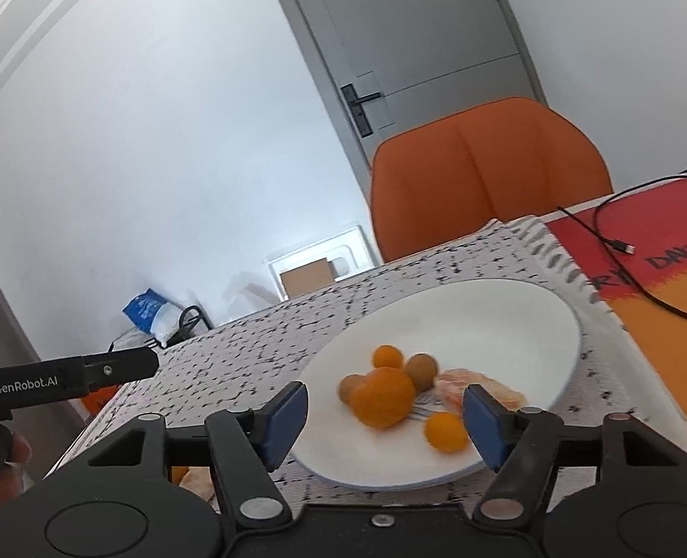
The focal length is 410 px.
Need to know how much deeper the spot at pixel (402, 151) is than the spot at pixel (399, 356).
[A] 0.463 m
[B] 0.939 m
[A] 0.463 m
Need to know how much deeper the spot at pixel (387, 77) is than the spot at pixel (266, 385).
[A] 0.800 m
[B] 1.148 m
[B] 1.148 m
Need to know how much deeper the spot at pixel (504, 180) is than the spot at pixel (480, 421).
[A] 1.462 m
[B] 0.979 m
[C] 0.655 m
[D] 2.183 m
[C] 0.655 m
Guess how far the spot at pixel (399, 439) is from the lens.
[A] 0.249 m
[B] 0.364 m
[A] 0.249 m
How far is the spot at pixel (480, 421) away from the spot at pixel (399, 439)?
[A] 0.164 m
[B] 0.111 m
[A] 0.164 m
